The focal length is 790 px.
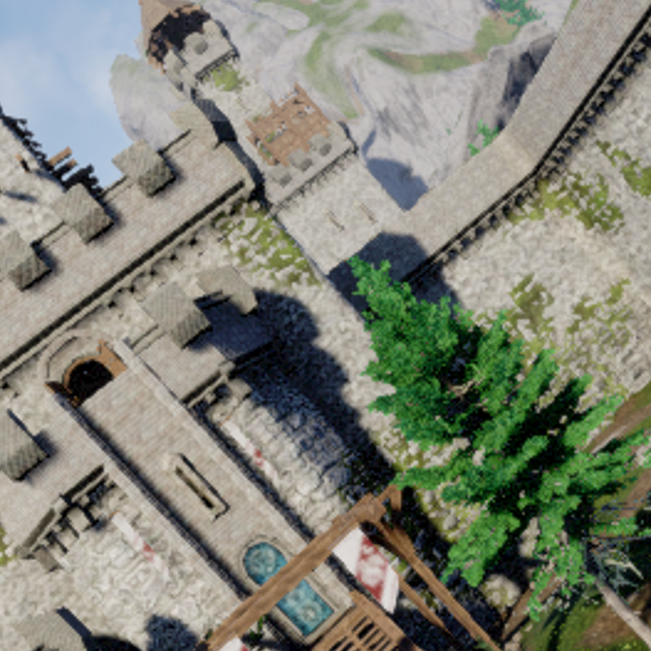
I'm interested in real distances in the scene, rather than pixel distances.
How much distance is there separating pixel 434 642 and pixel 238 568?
7.56 meters

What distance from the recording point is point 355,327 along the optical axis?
3359 centimetres

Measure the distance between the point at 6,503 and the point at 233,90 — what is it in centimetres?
6579

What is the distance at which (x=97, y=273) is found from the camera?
33019mm

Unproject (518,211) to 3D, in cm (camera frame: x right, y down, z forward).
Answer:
(1076, -594, 4452)

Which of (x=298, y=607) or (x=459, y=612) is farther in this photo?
(x=298, y=607)

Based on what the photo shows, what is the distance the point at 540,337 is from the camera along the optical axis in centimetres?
4285

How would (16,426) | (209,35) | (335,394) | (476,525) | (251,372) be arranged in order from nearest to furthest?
(476,525) < (16,426) < (251,372) < (335,394) < (209,35)

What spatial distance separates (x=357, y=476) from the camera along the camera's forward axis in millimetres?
29766

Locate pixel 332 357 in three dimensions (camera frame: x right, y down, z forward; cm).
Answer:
(45, 150, 3316)

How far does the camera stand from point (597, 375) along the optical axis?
41.9m

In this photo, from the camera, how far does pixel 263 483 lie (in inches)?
1112

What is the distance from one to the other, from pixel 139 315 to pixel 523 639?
63.6 feet

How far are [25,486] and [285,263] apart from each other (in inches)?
522

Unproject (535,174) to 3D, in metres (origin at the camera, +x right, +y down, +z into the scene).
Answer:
(11.77, -7.96, 44.99)

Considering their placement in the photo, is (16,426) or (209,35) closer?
(16,426)

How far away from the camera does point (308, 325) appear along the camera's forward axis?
33.5m

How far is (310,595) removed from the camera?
2739 centimetres

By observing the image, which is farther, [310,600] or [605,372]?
[605,372]

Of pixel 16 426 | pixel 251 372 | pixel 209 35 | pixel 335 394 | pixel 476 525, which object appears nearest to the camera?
pixel 476 525

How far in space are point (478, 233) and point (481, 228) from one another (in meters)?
0.33

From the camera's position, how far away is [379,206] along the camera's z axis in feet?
270

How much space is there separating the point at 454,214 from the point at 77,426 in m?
24.0
